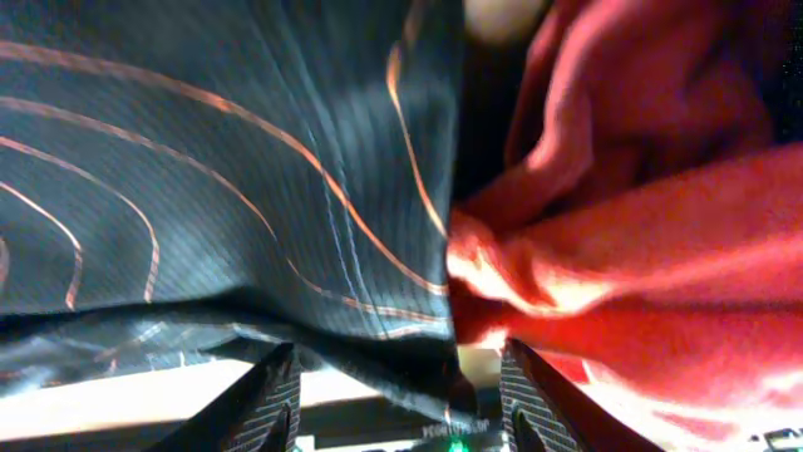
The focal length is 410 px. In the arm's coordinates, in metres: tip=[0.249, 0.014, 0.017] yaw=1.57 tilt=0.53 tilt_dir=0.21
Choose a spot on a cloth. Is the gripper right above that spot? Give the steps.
Cloth: at (629, 236)
Spot straight below the gripper: (393, 340)
Error right in the image ≈ 0.041 m
Error up in the image ≈ 0.041 m
Image right, in the arm's axes = (cos(yaw), sin(yaw)) = (cos(1.57), sin(1.57)) = (0.001, 1.000)
Image up, in the arm's axes = (-sin(yaw), cos(yaw)) = (-1.000, 0.001)
Move = error right · image right + error up · image up = 0.041 · (0.001, 1.000) + 0.041 · (-1.000, 0.001) = (-0.041, 0.041) m
Target = tip + move = (0.249, 0.014) + (-0.041, 0.041) = (0.208, 0.055) m
Distance to move = √((-0.041)² + 0.041²) = 0.058 m
Lined up (within 0.02 m)? 0.058 ≥ 0.02, so no
